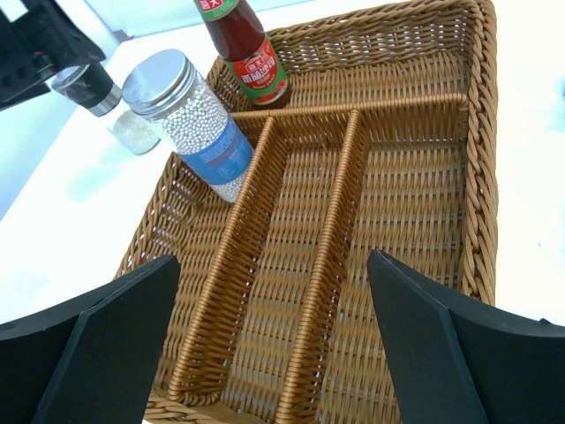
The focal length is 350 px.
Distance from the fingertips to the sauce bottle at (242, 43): 26.2 centimeters.
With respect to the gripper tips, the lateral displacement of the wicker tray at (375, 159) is 9.1 centimeters to the right.
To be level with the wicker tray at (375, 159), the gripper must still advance 16.6 centimeters.
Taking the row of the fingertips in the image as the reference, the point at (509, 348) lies below it.
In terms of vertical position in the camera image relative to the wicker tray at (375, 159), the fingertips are further down.
